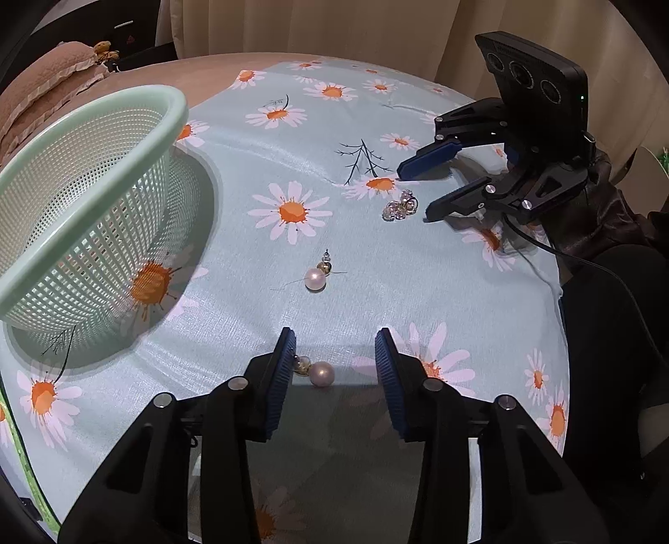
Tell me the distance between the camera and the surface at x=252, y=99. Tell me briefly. Maybe 0.250 metres.
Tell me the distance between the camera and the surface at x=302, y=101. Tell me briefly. Maybe 0.253 metres.
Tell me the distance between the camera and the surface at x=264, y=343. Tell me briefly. Maybe 0.118 metres.
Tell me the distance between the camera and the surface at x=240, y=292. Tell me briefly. Maybe 0.130 metres.
